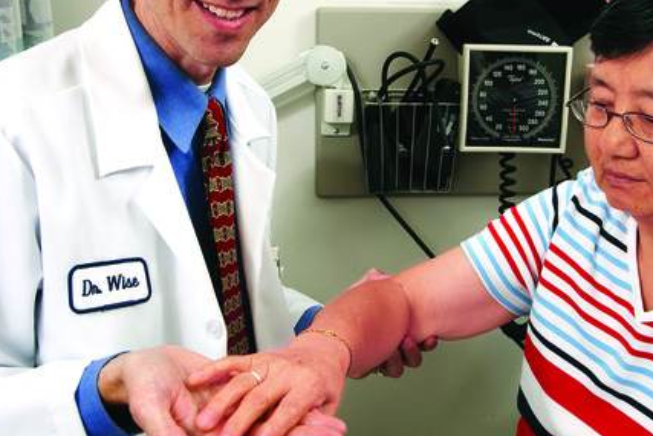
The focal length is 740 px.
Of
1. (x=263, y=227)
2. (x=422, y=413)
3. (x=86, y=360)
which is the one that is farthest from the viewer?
(x=422, y=413)

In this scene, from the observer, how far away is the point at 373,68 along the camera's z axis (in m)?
1.45

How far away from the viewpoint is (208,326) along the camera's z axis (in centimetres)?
95

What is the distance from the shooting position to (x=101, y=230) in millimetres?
895

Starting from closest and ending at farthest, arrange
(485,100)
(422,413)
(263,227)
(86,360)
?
1. (86,360)
2. (263,227)
3. (485,100)
4. (422,413)

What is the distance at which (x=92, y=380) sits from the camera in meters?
0.81

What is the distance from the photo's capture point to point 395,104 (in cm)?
141

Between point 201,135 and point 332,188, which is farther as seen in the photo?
point 332,188

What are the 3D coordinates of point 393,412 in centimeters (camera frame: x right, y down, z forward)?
(15, 43, 167)

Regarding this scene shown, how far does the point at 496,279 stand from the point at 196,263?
1.55 feet

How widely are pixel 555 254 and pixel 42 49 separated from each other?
2.49 ft

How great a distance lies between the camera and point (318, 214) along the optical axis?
155 centimetres

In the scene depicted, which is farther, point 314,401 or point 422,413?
point 422,413

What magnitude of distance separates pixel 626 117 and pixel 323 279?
0.84m

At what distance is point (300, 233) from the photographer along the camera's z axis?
61.4 inches

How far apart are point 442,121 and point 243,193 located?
50 centimetres

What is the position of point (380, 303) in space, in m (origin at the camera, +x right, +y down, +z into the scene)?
(0.08, 0.13, 1.12)

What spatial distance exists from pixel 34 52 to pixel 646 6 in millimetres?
752

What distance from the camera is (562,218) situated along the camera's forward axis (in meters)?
1.10

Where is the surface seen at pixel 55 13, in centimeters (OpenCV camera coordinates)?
(-51, -39, 142)

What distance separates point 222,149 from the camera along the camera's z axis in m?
1.04

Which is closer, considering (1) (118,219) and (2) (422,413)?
(1) (118,219)

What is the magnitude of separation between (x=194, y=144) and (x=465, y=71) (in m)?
0.58
